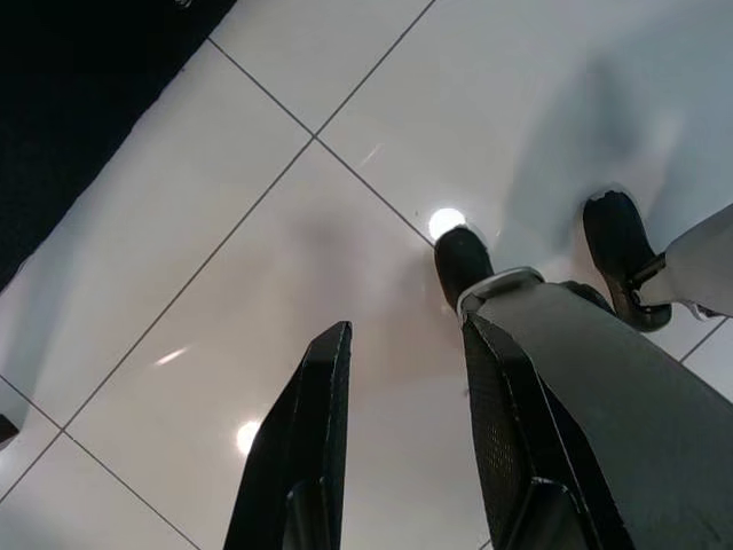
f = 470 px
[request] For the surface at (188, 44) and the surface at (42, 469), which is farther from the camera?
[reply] The surface at (42, 469) is more distant.
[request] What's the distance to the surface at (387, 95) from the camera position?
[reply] Estimated at 602 millimeters.
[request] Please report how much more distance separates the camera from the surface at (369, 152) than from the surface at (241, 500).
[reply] 546 millimeters farther.
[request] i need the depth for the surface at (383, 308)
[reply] Roughly 645 millimeters from the viewpoint.
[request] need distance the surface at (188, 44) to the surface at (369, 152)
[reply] It's about 276 millimeters.
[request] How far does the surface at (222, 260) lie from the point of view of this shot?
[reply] The camera is 649 millimeters from the surface at (222, 260).
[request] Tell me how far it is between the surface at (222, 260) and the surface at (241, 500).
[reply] roughly 612 millimeters
